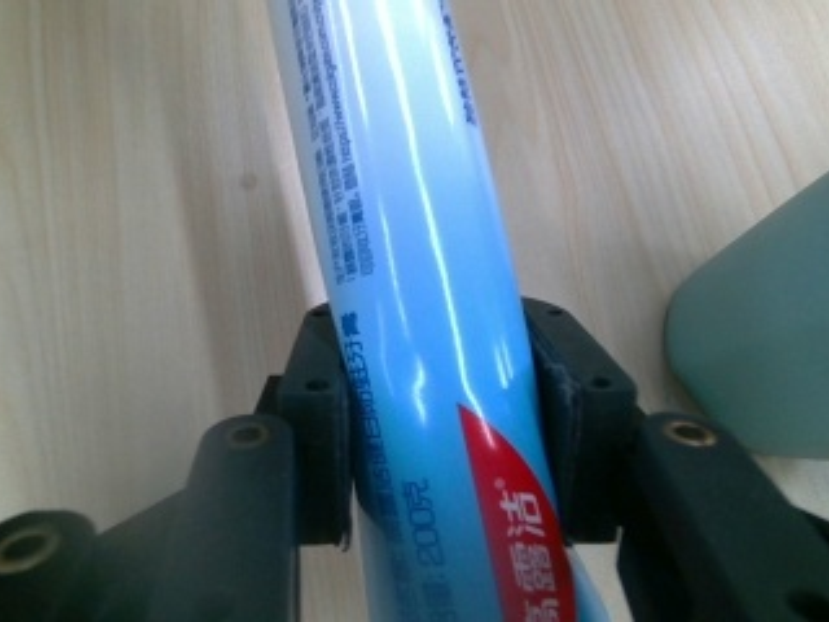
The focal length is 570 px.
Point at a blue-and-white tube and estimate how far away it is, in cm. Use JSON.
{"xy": [462, 540], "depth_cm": 7.6}
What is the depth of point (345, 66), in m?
0.09
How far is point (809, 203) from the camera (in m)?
0.14
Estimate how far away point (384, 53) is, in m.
0.09
